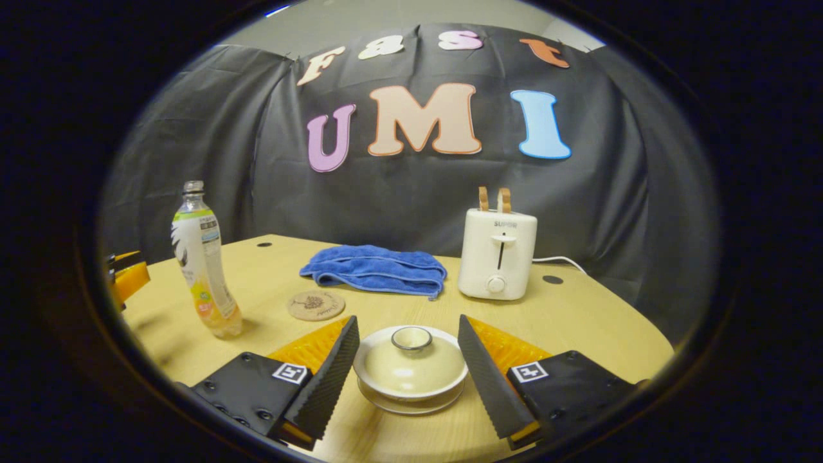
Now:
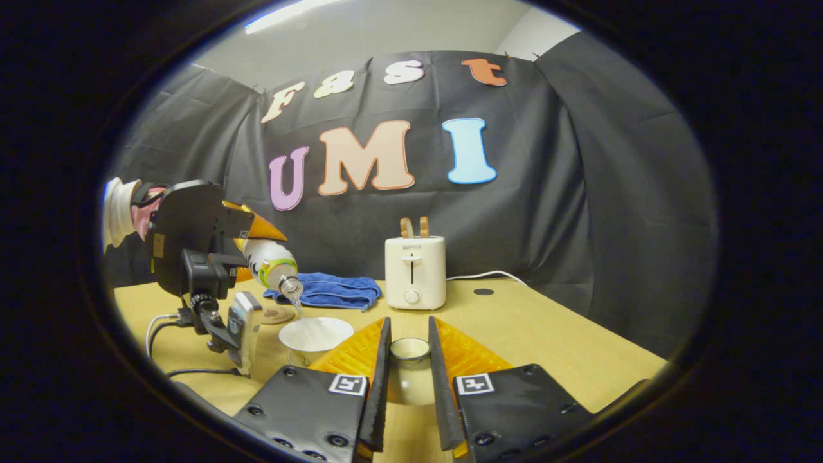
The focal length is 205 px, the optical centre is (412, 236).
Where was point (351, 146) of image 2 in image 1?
[408, 105]
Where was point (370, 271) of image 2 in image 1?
[422, 243]
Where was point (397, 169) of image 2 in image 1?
[461, 133]
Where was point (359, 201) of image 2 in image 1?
[416, 164]
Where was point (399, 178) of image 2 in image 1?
[464, 142]
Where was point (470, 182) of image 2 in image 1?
[544, 157]
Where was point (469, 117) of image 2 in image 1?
[537, 90]
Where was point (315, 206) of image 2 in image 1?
[362, 167]
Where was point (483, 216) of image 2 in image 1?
[555, 196]
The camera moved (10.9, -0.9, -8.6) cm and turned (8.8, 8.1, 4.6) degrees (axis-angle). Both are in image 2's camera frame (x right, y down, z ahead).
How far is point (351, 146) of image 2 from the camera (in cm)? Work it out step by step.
Match in image 1: (408, 105)
Lens distortion: too large to triangulate
Depth by eye ≈ 76.6 cm
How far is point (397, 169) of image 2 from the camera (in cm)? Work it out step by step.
Match in image 1: (461, 133)
Lens distortion: too large to triangulate
Depth by eye ≈ 75.8 cm
